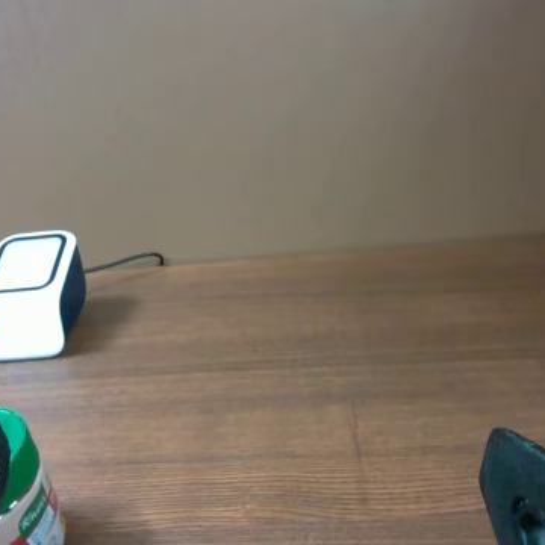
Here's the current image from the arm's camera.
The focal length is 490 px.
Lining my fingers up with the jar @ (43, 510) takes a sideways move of 108 mm left.
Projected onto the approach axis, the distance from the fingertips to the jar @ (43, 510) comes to 109 mm.
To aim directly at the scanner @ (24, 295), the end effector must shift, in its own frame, down.
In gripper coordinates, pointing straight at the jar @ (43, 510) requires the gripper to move down.
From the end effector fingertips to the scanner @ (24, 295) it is 417 mm.
